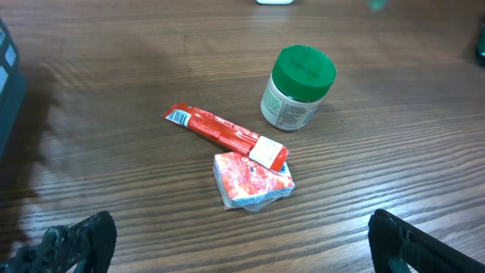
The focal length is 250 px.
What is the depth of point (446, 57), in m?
0.49
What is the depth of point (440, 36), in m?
0.53
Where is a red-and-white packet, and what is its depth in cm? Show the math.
Location: (255, 146)
Endpoints: (221, 144), (231, 123)
Span in the image = √((231 - 221)² + (144 - 123)²) = 23 px
Actual span ≈ 2.5 cm
Depth = focal length · actual span / span in the image = 250 · 2.5 / 23 = 27.2 cm
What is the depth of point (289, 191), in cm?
24.9
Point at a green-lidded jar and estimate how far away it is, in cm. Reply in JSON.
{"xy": [301, 78], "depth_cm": 25.1}
